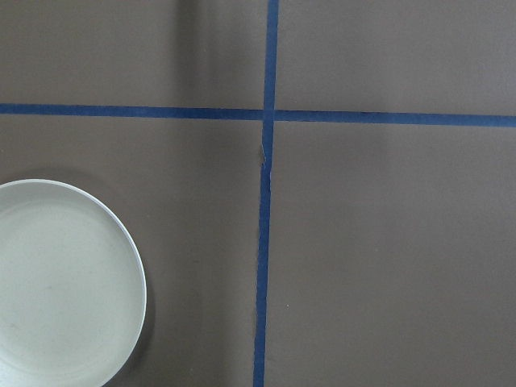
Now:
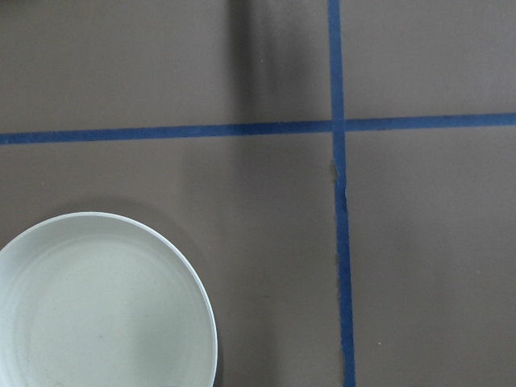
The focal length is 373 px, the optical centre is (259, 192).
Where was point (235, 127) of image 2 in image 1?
[176, 110]
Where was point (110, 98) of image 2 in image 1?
[66, 76]
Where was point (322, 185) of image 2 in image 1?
[250, 167]
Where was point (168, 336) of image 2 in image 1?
[109, 290]
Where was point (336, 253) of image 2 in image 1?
[258, 227]
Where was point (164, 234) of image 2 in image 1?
[109, 202]
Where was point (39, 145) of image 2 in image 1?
[0, 115]
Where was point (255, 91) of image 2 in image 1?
[196, 78]
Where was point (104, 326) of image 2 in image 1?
[53, 278]
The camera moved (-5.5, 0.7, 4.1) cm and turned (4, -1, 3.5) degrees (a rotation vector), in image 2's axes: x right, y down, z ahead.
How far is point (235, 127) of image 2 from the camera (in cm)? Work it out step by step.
In image 1: (176, 110)
Lens distortion: small
With the camera's turn undone = (176, 110) rotated by (-4, 1, -3.5) degrees = (180, 142)
Shift in x = 180 - 235 = -55 px
Pixels from centre = 180 - 259 = -79 px
Depth = (focal length · move right - pixels from centre · move ahead) / shift = (373 · (-5.5) - (-79) · 4.1) / (-55) = (-2051.5 - (-323.9)) / (-55) = -1727.6 / (-55) = 31.4 cm
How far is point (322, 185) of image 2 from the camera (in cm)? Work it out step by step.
In image 1: (250, 167)
Lens distortion: small
With the camera's turn undone = (250, 167) rotated by (-4, 1, -3.5) degrees = (256, 193)
Shift in x = 256 - 322 = -66 px
Pixels from centre = 256 - 259 = -3 px
Depth = (focal length · move right - pixels from centre · move ahead) / shift = (373 · (-5.5) - (-3) · 4.1) / (-66) = (-2051.5 - (-12.3)) / (-66) = -2039.2 / (-66) = 30.9 cm
